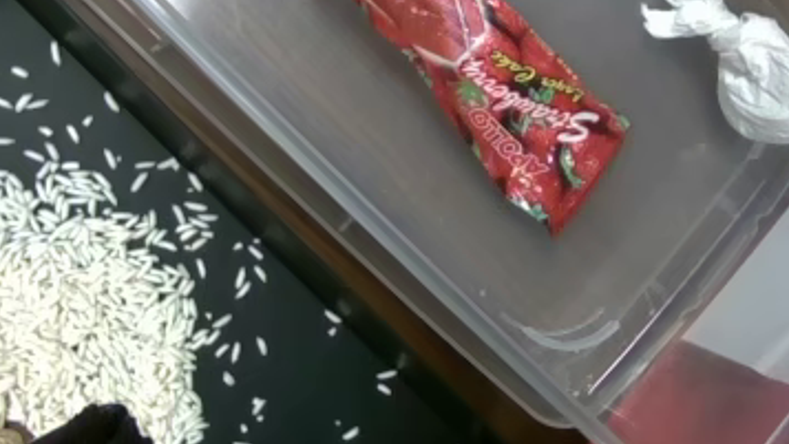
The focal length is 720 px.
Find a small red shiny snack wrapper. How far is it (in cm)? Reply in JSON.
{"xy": [544, 131], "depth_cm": 26.0}
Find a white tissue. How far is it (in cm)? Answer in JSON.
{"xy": [770, 102], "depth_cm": 26.9}
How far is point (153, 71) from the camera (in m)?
0.23
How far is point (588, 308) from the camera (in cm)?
27.5
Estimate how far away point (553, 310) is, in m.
0.27
